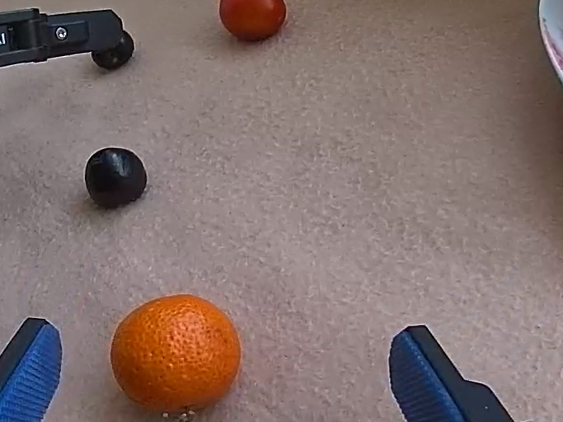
What depth would a depth sensor at the camera report for the flowered bowl near (560, 21)? (in centimetres)
Answer:
16.5 cm
Which sits in front relative to the camera, the tomato near (252, 9) or the mandarin near (175, 353)?
Answer:
The mandarin
gripper aperture needed for the mandarin near (175, 353)? (in centimetres)
Answer:
3.6 cm
Taking depth into account, what's the distance between the flowered bowl near (560, 21) and the mandarin near (175, 353)? (in centimetres)
Answer:
19.1 cm
